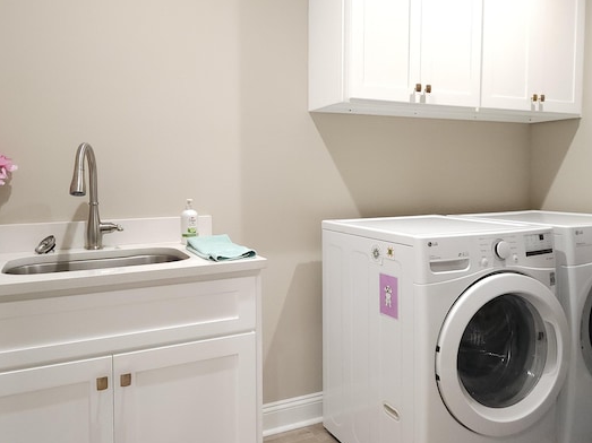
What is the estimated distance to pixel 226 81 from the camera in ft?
6.66

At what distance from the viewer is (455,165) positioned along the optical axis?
2644 millimetres

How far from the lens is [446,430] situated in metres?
1.66

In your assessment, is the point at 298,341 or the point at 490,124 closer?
the point at 298,341

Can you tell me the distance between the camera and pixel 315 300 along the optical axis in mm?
2307

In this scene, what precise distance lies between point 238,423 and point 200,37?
150 centimetres

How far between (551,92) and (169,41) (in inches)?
74.4

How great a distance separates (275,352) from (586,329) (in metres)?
1.31

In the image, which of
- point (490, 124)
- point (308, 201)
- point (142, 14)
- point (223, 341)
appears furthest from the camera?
point (490, 124)

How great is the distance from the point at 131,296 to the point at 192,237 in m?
0.46

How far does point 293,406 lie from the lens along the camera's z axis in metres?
2.26

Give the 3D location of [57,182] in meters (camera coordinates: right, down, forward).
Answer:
(-0.90, -0.15, 1.76)

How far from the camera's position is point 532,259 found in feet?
5.86

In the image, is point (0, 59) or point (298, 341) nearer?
point (0, 59)

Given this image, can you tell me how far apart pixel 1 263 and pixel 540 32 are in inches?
99.7

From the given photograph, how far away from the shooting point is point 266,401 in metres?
2.21

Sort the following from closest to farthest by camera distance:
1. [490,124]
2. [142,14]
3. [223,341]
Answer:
1. [223,341]
2. [142,14]
3. [490,124]

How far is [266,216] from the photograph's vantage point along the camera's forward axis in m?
2.16

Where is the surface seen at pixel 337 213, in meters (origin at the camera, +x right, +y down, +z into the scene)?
(0.20, -0.04, 2.33)

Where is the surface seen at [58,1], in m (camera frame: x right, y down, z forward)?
(-0.88, -0.82, 1.72)

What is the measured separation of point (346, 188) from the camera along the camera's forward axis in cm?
234

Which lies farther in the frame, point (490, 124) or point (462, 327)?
point (490, 124)

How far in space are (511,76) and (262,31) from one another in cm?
120
